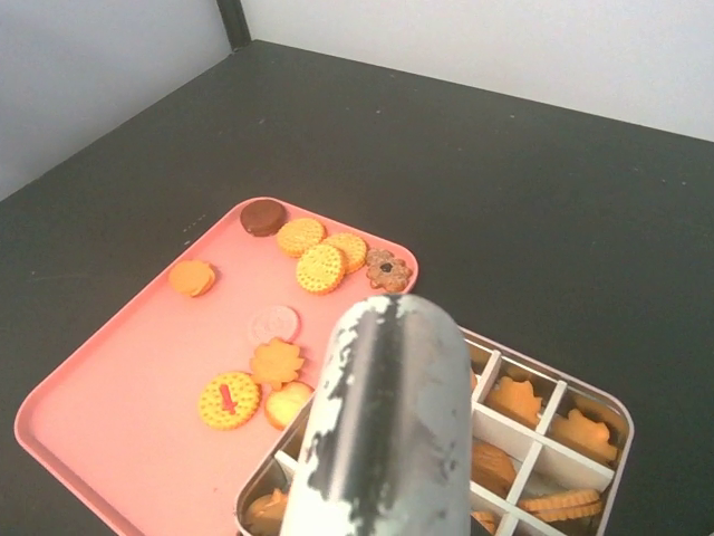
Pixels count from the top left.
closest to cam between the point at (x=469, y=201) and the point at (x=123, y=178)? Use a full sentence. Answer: Comparing the point at (x=469, y=201) and the point at (x=123, y=178), the smaller distance from the camera belongs to the point at (x=469, y=201).
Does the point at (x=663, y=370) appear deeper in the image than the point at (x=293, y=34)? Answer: no
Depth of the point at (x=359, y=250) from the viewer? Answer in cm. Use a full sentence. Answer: The distance from the camera to the point at (x=359, y=250) is 45.3 cm.
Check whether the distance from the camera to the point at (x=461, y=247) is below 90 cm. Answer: yes
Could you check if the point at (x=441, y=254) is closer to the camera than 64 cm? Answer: yes
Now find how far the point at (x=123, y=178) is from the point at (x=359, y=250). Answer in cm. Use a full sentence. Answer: The 3D distance between the point at (x=359, y=250) and the point at (x=123, y=178) comes to 34.6 cm.
